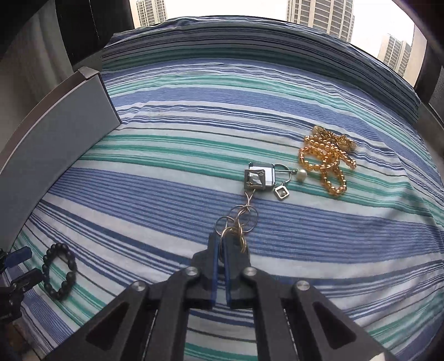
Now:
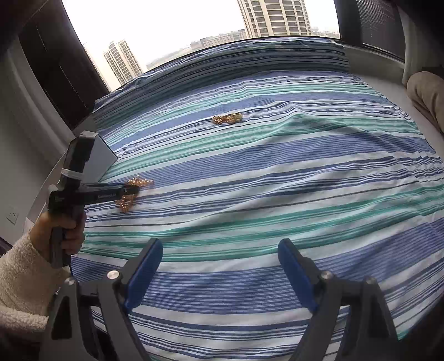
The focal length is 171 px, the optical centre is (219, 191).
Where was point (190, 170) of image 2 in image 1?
[293, 230]
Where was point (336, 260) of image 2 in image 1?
out of view
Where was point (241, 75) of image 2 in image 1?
[321, 73]
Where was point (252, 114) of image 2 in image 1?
[363, 150]
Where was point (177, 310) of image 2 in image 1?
out of view
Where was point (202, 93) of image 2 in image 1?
[276, 72]
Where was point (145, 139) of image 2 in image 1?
[178, 105]
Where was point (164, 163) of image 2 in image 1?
[229, 182]
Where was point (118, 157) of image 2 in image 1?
[122, 121]
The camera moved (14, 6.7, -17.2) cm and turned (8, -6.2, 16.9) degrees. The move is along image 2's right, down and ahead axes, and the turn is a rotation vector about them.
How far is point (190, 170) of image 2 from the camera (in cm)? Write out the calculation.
In image 1: (293, 230)
Lens distortion: too large to triangulate
Depth ≈ 29.6 cm
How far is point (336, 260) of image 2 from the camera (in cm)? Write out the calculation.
In image 1: out of view, so can't triangulate
Depth ≈ 14.6 cm
